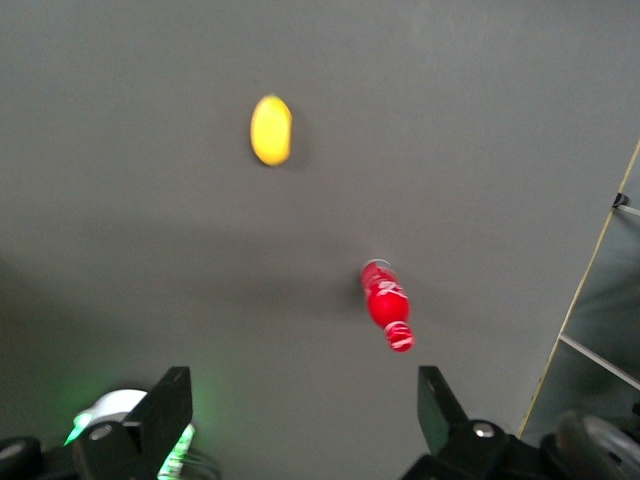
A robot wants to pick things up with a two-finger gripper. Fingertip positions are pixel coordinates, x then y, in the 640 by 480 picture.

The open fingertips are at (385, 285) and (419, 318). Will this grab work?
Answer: No

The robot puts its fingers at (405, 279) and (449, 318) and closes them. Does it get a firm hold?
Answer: No

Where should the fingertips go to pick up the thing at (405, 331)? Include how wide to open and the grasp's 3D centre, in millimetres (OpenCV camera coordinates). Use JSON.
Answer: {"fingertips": [[374, 327], [415, 320]], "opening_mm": 47, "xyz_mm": [79, 93, 431]}

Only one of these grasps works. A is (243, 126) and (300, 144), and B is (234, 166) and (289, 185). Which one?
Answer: A

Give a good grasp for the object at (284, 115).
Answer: [[246, 130], [298, 132]]

